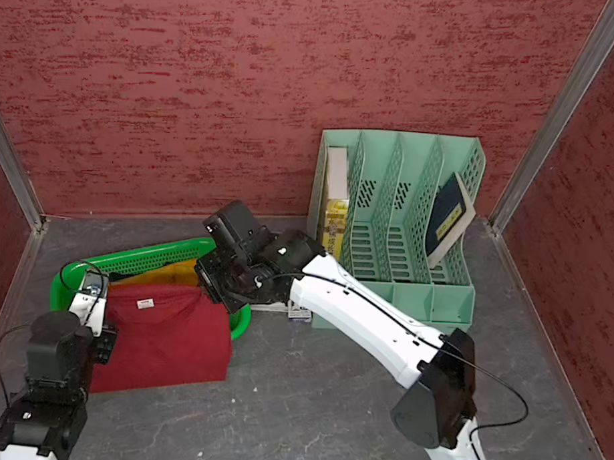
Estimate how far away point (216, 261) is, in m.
0.758
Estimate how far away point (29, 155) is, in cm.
112.9
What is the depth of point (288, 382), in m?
0.951
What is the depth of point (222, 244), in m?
0.670
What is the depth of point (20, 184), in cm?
116.5
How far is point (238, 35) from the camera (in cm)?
90.1
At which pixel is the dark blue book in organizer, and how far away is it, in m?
(453, 210), 1.040 m
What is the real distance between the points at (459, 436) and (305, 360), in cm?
42.7
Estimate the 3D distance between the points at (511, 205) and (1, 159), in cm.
123.2
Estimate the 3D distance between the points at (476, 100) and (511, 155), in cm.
19.5
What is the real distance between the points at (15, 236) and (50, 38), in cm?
49.1
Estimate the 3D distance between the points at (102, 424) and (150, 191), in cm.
57.1
